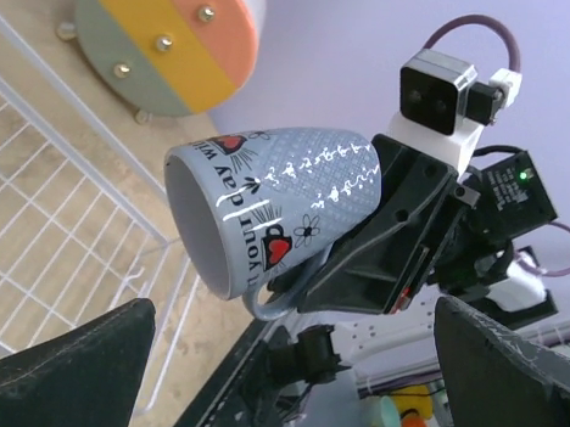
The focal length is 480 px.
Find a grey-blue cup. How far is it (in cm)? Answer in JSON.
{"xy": [262, 200], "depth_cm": 18.7}
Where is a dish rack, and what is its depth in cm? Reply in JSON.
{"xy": [35, 245], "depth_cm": 51.2}
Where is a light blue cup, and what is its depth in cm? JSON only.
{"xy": [381, 417], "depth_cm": 103.5}
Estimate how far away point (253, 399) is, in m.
0.738
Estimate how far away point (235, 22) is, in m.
0.625
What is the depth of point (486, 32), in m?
0.818
